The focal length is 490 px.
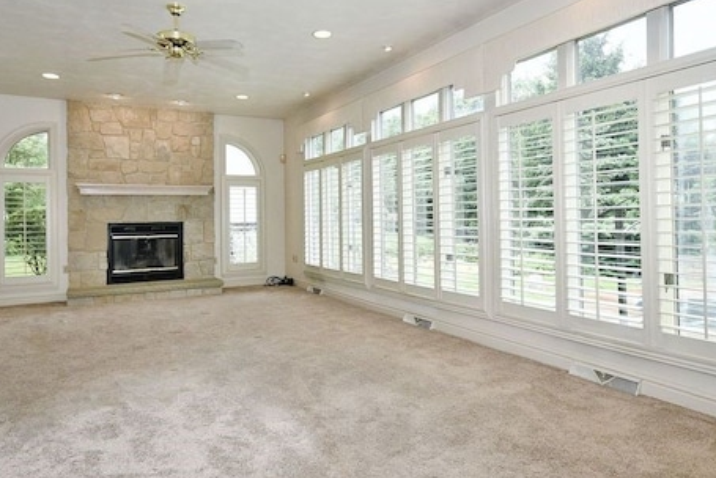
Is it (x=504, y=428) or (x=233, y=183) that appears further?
(x=233, y=183)

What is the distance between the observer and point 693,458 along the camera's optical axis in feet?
7.66

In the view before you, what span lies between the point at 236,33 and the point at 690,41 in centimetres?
344

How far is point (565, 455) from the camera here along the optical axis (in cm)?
236

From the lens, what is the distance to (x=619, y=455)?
236cm

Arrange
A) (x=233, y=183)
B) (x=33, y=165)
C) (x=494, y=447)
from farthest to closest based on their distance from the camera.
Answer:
(x=233, y=183) → (x=33, y=165) → (x=494, y=447)

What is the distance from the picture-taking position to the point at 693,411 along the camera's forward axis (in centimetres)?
288

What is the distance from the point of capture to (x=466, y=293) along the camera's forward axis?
4388mm

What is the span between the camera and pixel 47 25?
404 centimetres

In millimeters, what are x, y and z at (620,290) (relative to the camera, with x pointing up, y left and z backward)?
(-320, -1673, -3203)

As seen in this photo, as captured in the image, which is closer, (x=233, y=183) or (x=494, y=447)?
(x=494, y=447)

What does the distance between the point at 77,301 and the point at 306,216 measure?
3325 mm

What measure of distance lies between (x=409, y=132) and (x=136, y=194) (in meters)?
4.36

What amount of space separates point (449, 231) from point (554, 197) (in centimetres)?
120

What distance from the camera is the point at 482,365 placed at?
373 cm

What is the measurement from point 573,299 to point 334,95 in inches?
169

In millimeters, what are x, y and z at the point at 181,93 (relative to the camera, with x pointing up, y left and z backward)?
(1963, 2374, -6408)

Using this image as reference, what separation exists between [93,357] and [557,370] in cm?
364

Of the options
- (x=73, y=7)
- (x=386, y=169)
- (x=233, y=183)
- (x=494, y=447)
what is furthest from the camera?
(x=233, y=183)

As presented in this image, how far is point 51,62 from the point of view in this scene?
4999 mm

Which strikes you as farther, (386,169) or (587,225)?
(386,169)

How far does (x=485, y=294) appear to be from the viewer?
4200 mm

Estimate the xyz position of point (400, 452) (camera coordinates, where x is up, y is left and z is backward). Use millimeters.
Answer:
(-1011, -198, -2390)
